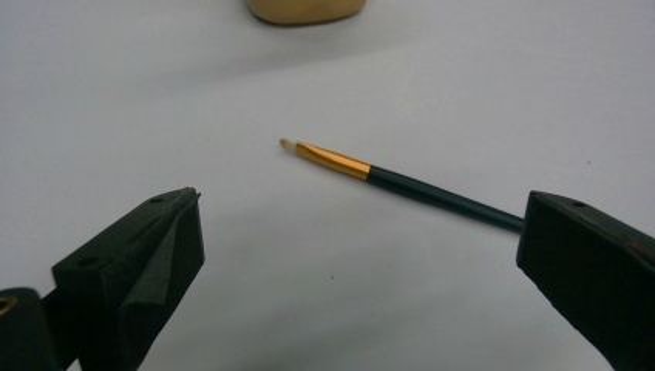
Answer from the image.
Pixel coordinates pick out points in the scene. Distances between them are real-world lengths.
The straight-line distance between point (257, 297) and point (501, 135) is 142 mm.
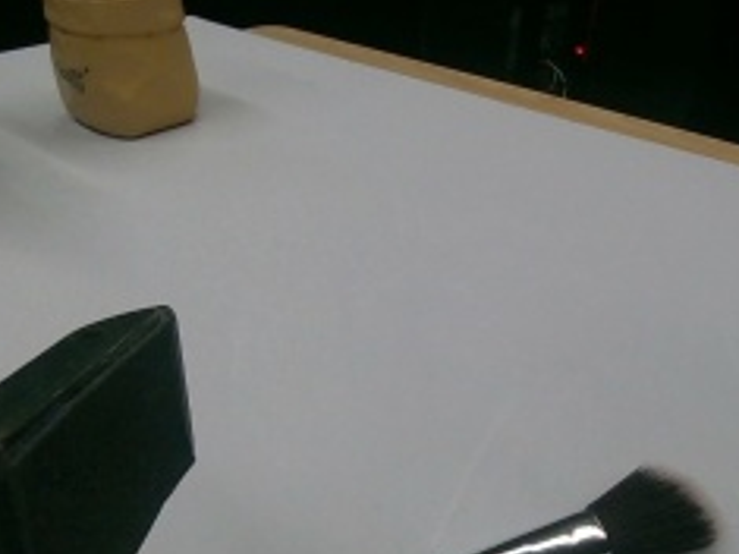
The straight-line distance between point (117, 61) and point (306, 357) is 241 mm.
